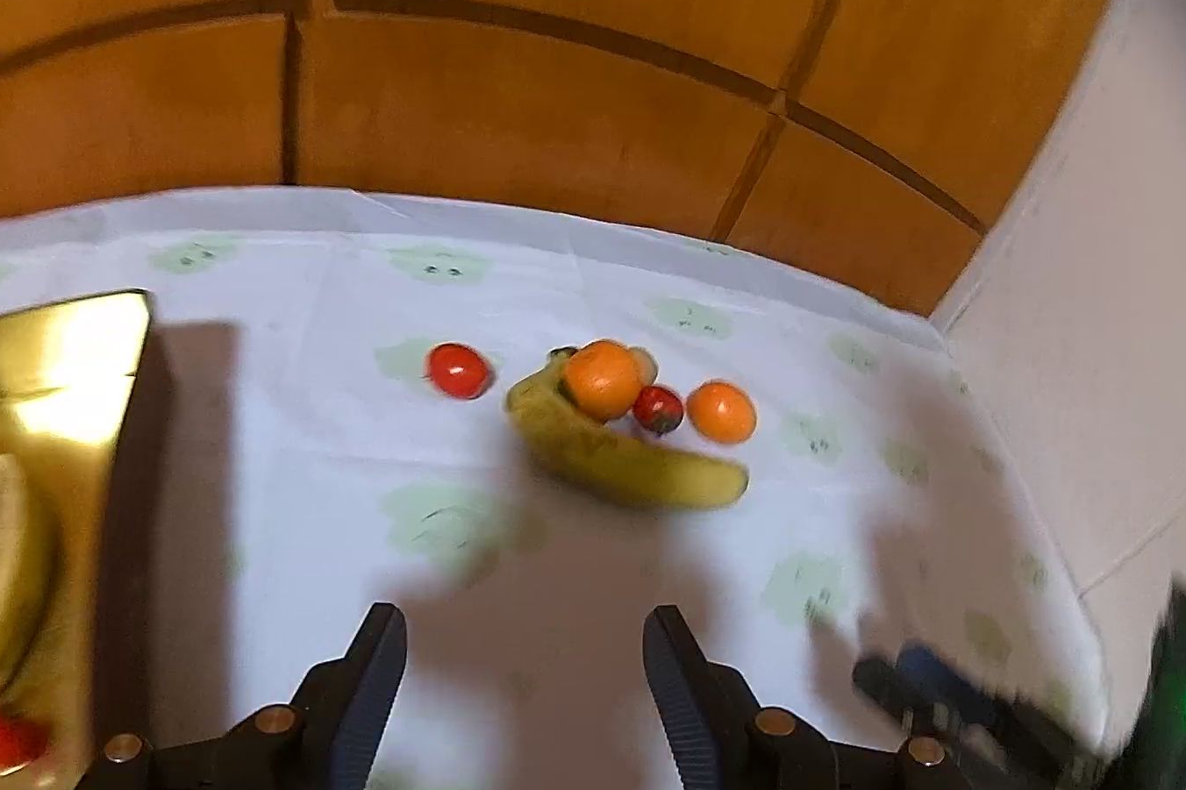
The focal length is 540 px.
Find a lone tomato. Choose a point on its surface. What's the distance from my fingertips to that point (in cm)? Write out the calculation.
Where the fingertips would meet: pixel (521, 612), depth ≈ 13.1 cm
Lone tomato: pixel (458, 370), depth ≈ 25.5 cm
Forward = object depth - fingertip depth = 25.5 - 13.1 = 12.4 cm
Right of the fingertips ≈ -3.1 cm
Down from the fingertips ≈ -8.4 cm
Distance = √(forward² + right² + down²) = √(12.4² + (-3.1)² + (-8.4)²) = 15.3 cm
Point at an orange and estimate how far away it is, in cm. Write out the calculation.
Location: (603, 380)
Opposite edges: (572, 356), (634, 402)
Apparent size = √((634 - 572)² + (402 - 356)²) = 77 px
Physical size ≈ 3.9 cm
Depth = focal length · physical size / apparent size = 540 · 3.9 / 77 = 27.4 cm
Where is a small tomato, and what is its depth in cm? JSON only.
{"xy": [657, 406], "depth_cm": 27.5}
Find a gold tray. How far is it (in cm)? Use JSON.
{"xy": [81, 352], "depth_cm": 16.5}
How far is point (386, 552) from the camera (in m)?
0.210
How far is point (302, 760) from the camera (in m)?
0.068
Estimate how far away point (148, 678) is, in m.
0.147
